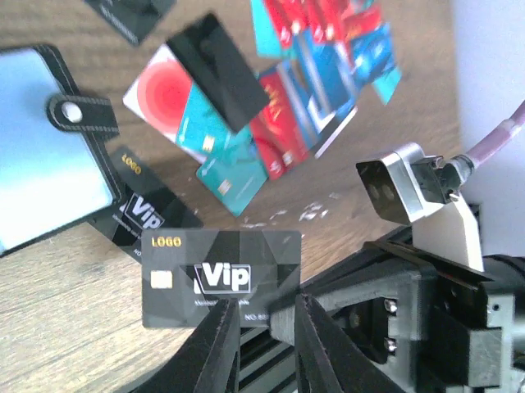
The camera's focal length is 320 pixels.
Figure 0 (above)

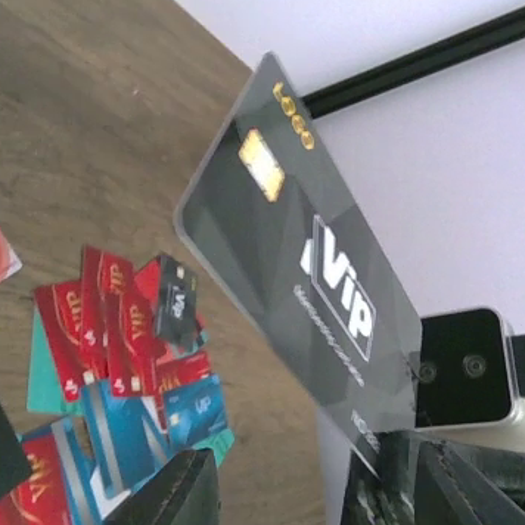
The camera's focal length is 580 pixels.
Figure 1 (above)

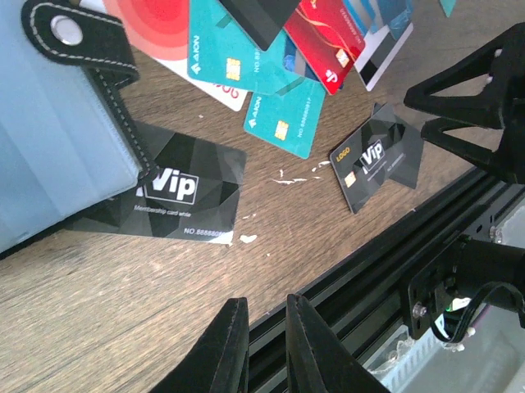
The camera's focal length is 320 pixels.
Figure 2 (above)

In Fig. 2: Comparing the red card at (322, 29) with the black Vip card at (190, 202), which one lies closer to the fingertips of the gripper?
The black Vip card
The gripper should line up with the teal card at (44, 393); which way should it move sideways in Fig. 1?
Left
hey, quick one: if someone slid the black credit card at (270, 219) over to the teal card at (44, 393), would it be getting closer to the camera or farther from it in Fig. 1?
Farther
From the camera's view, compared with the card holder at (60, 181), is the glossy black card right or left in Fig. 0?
Right
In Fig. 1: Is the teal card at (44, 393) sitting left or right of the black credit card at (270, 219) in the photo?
Left
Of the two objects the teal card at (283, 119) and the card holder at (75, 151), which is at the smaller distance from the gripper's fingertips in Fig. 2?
The card holder
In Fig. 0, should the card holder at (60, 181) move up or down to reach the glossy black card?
Up
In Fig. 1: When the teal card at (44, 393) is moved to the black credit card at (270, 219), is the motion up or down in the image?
Up
